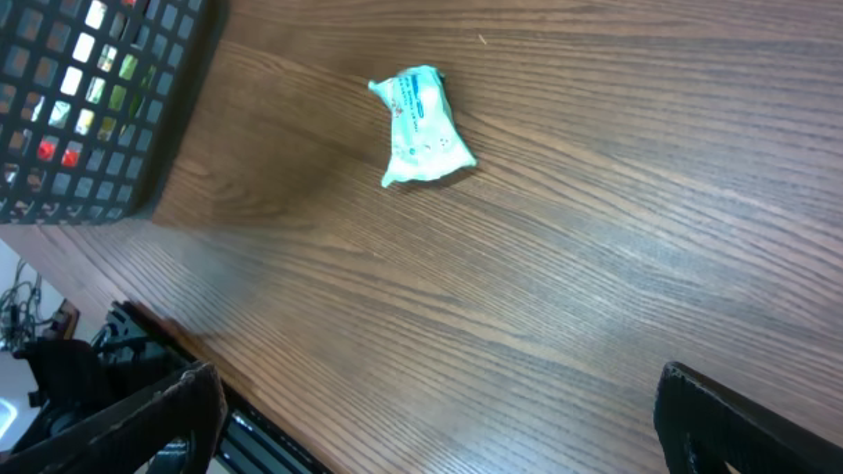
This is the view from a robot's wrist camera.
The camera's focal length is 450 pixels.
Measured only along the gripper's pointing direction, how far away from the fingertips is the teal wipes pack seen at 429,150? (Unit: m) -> approx. 0.320 m
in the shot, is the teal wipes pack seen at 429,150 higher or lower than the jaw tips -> higher
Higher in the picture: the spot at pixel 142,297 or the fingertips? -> the spot at pixel 142,297
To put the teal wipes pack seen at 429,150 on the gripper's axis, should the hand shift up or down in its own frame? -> down
